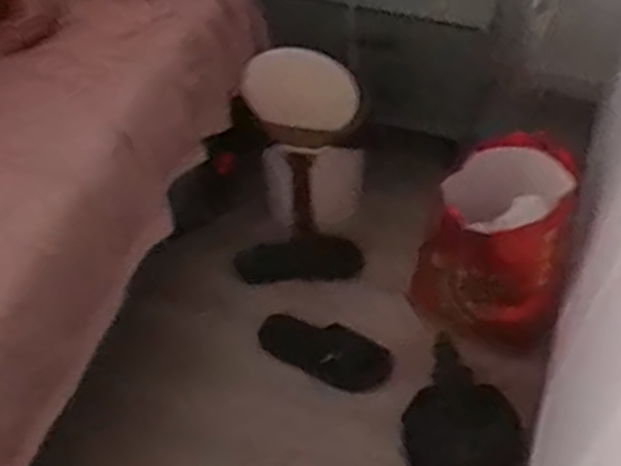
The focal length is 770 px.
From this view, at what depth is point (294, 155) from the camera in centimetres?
160.4

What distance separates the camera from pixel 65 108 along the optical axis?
1280 mm

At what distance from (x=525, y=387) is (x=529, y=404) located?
33 mm

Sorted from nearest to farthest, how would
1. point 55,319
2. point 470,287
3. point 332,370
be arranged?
point 55,319, point 470,287, point 332,370

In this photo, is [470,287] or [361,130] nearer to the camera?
[470,287]

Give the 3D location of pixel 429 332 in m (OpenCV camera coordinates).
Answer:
(0.240, 0.200, 1.557)

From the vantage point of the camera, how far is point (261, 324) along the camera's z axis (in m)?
1.68

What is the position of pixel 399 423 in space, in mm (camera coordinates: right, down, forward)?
(181, 386, 1564)

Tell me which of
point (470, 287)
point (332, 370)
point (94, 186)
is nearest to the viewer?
point (94, 186)

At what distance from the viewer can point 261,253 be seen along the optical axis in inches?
70.27

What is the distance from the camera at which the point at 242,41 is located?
145.3 centimetres

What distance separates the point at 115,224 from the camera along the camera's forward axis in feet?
4.59

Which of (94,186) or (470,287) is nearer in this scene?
(94,186)

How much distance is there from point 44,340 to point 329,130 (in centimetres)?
69.3

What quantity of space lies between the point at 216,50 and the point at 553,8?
631 mm

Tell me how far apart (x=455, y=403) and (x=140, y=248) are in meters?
0.69

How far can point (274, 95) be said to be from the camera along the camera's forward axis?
1471mm

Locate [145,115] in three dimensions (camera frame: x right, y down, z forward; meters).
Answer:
(-0.303, -0.216, 1.427)

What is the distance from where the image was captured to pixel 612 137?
57.39 inches

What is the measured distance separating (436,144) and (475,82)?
0.17m

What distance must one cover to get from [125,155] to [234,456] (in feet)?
2.24

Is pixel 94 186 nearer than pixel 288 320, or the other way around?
pixel 94 186

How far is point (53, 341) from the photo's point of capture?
3.974 ft
